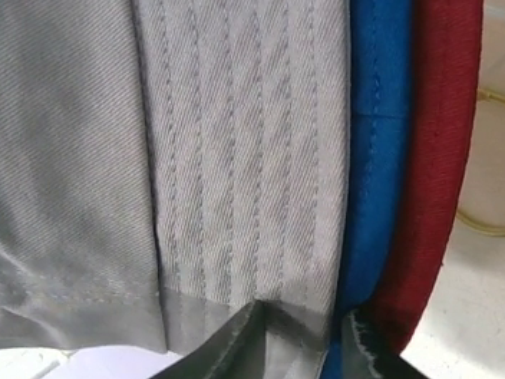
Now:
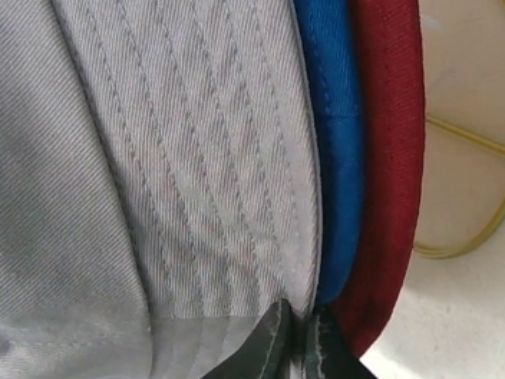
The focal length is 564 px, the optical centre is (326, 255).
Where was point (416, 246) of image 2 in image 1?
[480, 228]
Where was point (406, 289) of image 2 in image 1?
[469, 272]
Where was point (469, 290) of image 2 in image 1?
out of view
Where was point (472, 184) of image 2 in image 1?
out of view
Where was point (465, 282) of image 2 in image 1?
out of view
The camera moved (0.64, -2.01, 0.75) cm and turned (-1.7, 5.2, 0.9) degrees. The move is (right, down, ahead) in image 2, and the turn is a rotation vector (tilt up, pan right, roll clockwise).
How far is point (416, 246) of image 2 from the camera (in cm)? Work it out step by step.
In image 1: (480, 228)
Lens distortion: small
Corrected for the turn = (480, 228) rotated by (1.7, -5.2, -0.9) degrees = (426, 210)
Shift in y = 210 − 246 = -36 px
Pixels from centre = 210 − 255 = -45 px
Depth = (focal length × move down − pixels from centre × move ahead) / shift = (564 × (-2.01) − (-45) × 0.75) / (-36) = (-1133.64 − (-33.75)) / (-36) = -1099.89 / (-36) = 30.6 cm
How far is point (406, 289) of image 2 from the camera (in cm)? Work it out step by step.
In image 1: (469, 272)
Lens distortion: small
Corrected for the turn = (469, 272) rotated by (1.7, -5.2, -0.9) degrees = (416, 253)
Shift in y = 253 − 289 = -36 px
Pixels from centre = 253 − 255 = -2 px
Depth = (focal length × move down − pixels from centre × move ahead) / shift = (564 × (-2.01) − (-2) × 0.75) / (-36) = (-1133.64 − (-1.5)) / (-36) = -1132.14 / (-36) = 31.4 cm
